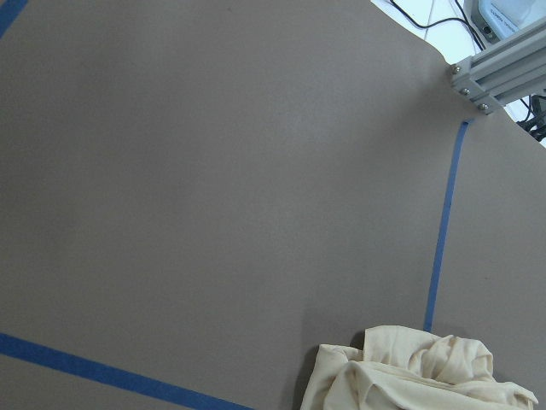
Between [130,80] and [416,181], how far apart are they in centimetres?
27.4

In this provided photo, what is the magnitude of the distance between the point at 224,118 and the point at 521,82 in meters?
0.318

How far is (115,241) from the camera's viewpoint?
0.822 ft

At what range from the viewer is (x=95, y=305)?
0.238 metres

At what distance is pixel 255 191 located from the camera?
30.4cm

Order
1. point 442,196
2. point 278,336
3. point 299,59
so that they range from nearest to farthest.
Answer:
point 278,336
point 299,59
point 442,196

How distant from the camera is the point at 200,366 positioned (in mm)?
261

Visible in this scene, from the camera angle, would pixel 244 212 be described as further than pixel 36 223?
Yes

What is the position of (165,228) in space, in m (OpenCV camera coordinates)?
(-0.072, 0.014, 0.267)

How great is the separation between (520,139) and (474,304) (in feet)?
0.758

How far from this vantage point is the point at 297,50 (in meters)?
0.349

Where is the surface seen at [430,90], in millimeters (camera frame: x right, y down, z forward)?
(169, -125, 426)

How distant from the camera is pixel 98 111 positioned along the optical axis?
0.854ft

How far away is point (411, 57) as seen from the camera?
0.421 metres

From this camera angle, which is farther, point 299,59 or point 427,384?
point 299,59

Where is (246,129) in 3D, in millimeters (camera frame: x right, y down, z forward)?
(-21, -61, 311)

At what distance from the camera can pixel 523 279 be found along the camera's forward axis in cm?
44.7

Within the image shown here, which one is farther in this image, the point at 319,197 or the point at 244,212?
the point at 319,197

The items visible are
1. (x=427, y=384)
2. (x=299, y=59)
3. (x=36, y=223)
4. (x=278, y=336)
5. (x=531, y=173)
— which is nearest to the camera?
(x=36, y=223)

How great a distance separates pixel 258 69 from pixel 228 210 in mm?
123

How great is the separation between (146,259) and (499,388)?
33.8 cm

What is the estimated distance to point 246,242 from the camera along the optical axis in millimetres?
293

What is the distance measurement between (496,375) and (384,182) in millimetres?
227
